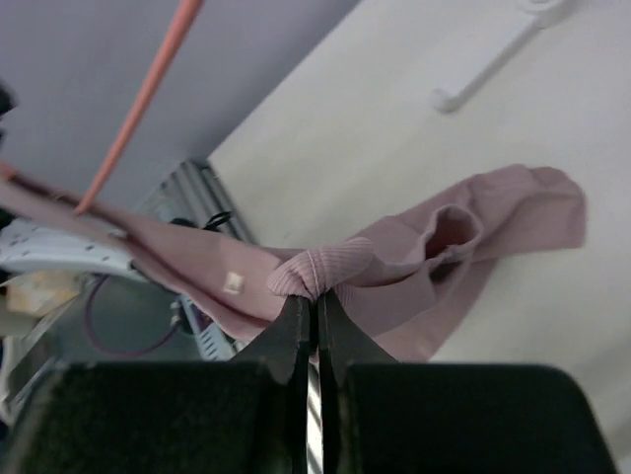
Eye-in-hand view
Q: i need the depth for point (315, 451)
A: 3.7 inches.
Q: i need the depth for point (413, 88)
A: 21.9 inches.
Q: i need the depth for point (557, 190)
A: 15.4 inches.
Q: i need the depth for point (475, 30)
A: 21.2 inches.
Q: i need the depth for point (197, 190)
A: 28.4 inches.
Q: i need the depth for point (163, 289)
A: 26.3 inches.
